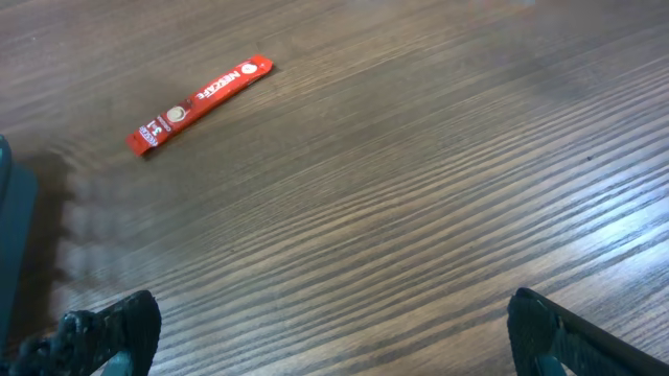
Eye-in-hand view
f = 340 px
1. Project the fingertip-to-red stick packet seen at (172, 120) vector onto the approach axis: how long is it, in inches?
roughly 9.4 inches
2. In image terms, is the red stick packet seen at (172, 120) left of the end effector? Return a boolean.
true
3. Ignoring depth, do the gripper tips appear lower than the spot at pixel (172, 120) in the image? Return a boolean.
true
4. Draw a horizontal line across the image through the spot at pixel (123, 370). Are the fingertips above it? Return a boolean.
true
